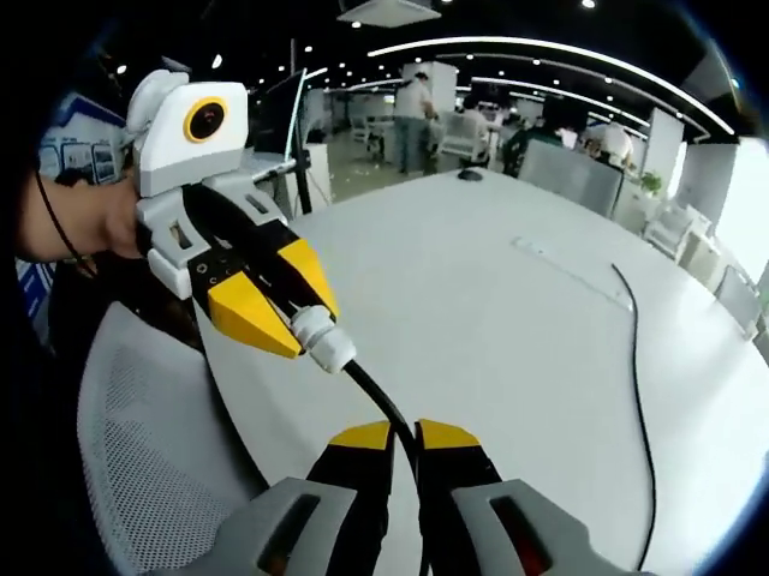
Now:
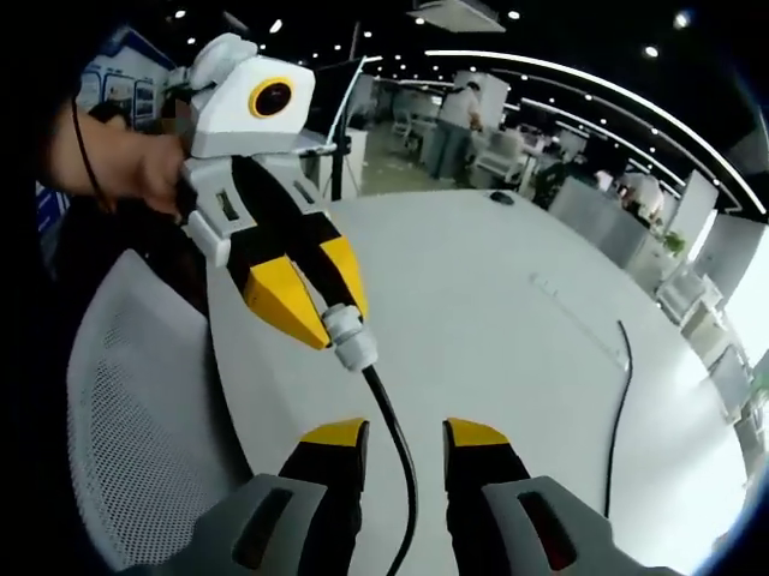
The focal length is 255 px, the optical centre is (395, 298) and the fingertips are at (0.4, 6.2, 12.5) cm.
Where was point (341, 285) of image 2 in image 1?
[305, 286]
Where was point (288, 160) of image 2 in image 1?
[238, 176]
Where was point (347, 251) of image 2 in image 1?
[309, 252]
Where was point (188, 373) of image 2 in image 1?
[195, 411]
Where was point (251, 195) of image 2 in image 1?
[203, 219]
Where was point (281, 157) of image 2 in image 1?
[230, 176]
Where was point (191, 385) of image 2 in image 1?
[201, 421]
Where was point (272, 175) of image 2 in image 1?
[222, 195]
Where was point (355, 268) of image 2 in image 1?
[319, 267]
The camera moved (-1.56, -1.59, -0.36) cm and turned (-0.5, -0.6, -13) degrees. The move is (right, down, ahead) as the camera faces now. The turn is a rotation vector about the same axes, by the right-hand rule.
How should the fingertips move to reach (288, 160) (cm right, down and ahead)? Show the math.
In image 1: (238, 176)
Lens distortion: too large to triangulate
Depth ≈ 15.4 cm
Right of the camera ≈ -7.8 cm
Down from the camera ≈ -10.1 cm
From the fingertips = (right, down, depth) - fingertips = (-7.8, -10.1, 15.4) - (0.4, 6.2, 12.5) = (-8.2, -16.3, 2.9) cm
Between the fingers? no
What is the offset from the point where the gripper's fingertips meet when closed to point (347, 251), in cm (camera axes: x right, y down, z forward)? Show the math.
In image 1: (309, 252)
Lens distortion: too large to triangulate
Depth ≈ 14.3 cm
Right of the camera = (x - centre x) * depth / focal length = (347 - 395) * 14.3 / 255 = -2.7 cm
Down from the camera = (y - centre y) * depth / focal length = (251 - 298) * 14.3 / 255 = -2.6 cm
From the fingertips = (right, down, depth) - fingertips = (-2.7, -2.6, 14.3) - (0.4, 6.2, 12.5) = (-3.1, -8.8, 1.8) cm
Between the fingers? no
